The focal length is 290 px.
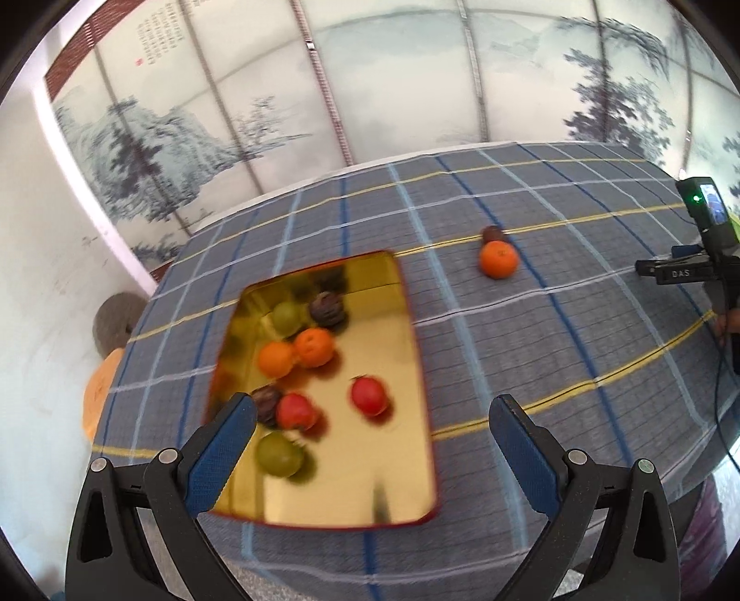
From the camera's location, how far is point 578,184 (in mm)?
384

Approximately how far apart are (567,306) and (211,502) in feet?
1.005

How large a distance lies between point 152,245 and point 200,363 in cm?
150.0

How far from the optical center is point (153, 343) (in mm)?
369

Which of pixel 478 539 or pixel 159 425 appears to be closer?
pixel 478 539

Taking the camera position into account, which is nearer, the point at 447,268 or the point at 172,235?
the point at 447,268

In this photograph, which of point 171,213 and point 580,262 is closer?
point 580,262

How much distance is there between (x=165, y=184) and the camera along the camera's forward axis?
3.477 ft

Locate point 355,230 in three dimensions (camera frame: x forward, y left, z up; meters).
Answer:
(0.416, 0.021, 0.104)

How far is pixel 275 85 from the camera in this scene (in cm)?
75.4

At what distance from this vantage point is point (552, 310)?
23.8 cm

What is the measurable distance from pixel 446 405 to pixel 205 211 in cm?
143.9

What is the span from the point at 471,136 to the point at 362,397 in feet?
3.275

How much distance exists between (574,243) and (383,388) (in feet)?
0.978

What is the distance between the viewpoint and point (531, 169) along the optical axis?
446 mm

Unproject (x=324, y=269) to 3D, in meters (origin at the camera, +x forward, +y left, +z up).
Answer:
(0.292, 0.047, 0.032)

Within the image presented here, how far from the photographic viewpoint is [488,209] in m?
0.378

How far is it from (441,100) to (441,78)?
0.281 feet

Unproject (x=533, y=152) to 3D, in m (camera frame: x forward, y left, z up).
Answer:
(0.498, -0.361, 0.335)

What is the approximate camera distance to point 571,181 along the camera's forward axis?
1.286 feet

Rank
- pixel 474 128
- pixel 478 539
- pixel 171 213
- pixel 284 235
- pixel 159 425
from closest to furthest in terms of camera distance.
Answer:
1. pixel 478 539
2. pixel 159 425
3. pixel 284 235
4. pixel 474 128
5. pixel 171 213

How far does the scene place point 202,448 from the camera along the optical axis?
6.4cm

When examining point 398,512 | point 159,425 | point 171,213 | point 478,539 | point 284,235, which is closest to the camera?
point 478,539
